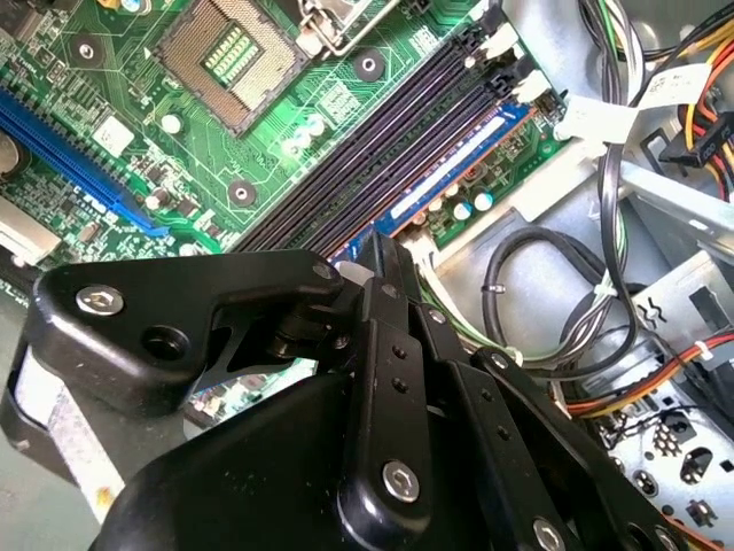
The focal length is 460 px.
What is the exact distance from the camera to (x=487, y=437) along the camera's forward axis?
3.14 inches

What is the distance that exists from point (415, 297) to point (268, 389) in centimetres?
14.6

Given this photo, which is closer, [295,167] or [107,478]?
[107,478]

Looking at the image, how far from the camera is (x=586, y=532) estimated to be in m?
0.08

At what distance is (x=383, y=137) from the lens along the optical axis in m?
0.18

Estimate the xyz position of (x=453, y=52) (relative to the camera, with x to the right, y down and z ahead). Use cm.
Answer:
(3.4, -8.5, 17.2)

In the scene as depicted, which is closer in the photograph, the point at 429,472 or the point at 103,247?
the point at 429,472

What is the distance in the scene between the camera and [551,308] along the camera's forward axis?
0.802 ft

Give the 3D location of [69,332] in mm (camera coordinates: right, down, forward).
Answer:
(-43, 8, 65)

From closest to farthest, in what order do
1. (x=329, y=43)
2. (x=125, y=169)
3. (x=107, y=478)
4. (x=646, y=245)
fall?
(x=107, y=478)
(x=329, y=43)
(x=125, y=169)
(x=646, y=245)

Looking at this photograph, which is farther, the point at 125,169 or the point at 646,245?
the point at 646,245

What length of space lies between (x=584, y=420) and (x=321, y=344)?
6.75 inches

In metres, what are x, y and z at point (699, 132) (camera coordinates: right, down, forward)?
(0.130, -0.055, 0.175)

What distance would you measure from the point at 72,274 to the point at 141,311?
1.2 centimetres

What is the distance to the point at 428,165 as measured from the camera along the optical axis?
0.626 ft

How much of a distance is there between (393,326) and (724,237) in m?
0.13

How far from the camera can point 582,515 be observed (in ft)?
0.27

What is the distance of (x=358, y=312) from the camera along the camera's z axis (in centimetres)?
11.1

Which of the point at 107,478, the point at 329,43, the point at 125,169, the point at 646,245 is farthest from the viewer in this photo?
the point at 646,245

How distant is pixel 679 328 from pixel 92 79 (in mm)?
258

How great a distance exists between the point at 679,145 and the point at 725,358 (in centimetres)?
9.5

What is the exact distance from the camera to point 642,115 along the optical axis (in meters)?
0.20

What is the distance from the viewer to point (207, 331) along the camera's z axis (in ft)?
0.25
